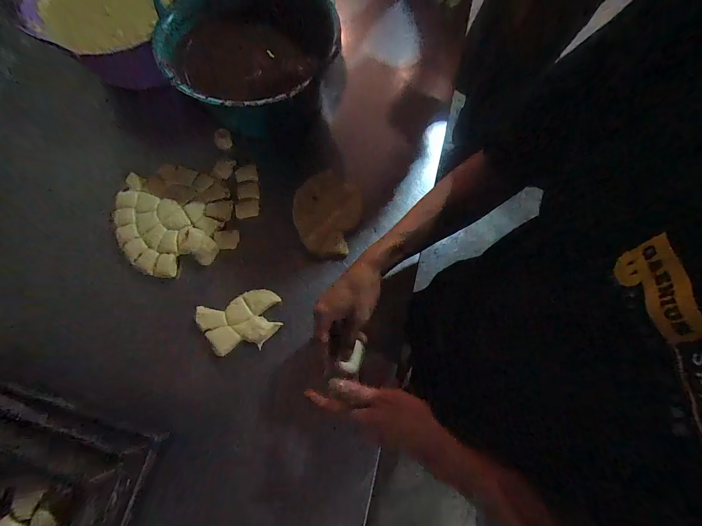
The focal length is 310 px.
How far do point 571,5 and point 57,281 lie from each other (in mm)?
1204

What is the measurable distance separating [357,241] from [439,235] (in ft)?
0.539

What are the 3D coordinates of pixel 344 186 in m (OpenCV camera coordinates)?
(-0.012, -0.139, 0.558)

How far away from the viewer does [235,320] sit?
48.2 cm

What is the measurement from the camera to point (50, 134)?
600mm

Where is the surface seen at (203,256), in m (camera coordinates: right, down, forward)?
(-0.242, -0.011, 0.509)

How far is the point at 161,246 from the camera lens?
1.654 ft

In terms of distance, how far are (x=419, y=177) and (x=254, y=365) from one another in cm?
43.6

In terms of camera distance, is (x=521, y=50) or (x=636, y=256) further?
(x=521, y=50)

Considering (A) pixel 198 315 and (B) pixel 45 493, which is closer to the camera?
(B) pixel 45 493

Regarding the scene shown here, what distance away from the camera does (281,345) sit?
49.0 centimetres

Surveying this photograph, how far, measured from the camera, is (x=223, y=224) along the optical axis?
1.737ft

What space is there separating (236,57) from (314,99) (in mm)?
149

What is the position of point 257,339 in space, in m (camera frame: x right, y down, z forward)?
(-0.145, 0.119, 0.482)

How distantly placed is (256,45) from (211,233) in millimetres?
358

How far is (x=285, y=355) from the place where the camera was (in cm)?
49.1

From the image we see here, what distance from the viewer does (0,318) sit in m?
0.491

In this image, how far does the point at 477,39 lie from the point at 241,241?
2.566ft

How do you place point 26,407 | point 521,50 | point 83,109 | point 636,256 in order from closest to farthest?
point 636,256 < point 26,407 < point 83,109 < point 521,50

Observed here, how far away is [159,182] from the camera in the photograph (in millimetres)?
535

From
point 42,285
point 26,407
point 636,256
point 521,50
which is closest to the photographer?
point 636,256

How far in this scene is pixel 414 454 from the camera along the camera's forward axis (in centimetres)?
32.7
